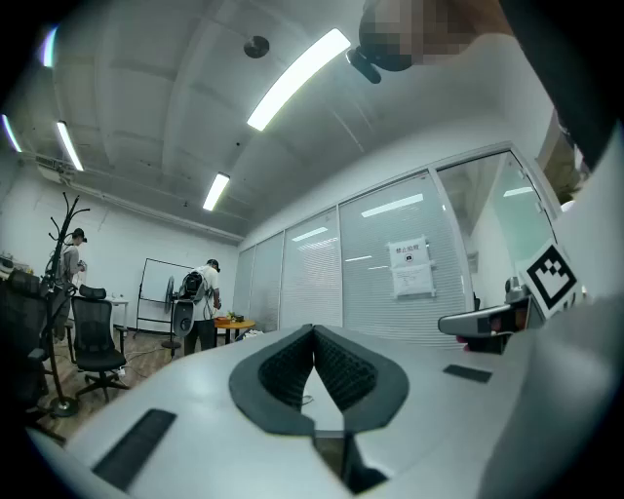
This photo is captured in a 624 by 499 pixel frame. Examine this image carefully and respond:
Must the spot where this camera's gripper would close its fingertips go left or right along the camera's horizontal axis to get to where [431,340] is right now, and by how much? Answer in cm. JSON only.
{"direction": "right", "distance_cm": 92.9}

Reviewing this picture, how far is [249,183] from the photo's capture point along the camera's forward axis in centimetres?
326.7

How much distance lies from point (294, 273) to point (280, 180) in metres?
2.257

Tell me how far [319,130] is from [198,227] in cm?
365.3

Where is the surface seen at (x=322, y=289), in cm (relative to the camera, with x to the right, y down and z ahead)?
(12.3, 48.0, 177.2)

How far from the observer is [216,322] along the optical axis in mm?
2101

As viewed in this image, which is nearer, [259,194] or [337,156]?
[337,156]

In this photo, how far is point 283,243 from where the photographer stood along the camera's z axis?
8.529 feet

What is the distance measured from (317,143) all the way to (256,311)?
3436mm

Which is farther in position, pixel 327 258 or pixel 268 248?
pixel 268 248

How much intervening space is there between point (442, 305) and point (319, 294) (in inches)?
50.98

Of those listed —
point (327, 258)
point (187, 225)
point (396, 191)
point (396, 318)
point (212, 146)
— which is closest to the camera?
point (396, 318)

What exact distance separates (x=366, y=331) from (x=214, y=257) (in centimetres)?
432.6

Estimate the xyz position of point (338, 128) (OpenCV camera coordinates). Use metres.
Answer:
(0.437, -2.024, 1.992)

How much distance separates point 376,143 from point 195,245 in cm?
480.0

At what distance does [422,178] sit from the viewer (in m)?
1.194

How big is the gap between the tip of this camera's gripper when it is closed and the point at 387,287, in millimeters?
1356

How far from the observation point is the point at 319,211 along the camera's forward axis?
2.090 meters

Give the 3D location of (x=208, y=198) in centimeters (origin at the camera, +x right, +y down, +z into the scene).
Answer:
(-201.7, -102.5, 242.8)

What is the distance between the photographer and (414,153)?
1282mm

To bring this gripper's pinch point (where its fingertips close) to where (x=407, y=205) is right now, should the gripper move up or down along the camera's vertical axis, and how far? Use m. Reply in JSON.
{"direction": "up", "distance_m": 0.505}

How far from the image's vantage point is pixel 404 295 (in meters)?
1.129

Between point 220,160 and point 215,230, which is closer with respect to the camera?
point 220,160

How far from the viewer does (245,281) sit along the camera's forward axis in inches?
138.87

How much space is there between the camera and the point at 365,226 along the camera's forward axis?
1.555 metres

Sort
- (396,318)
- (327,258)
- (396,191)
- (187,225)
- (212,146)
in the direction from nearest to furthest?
(396,318) → (396,191) → (327,258) → (212,146) → (187,225)

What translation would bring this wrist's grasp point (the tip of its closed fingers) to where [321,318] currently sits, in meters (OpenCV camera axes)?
(0.101, 0.758, 1.571)
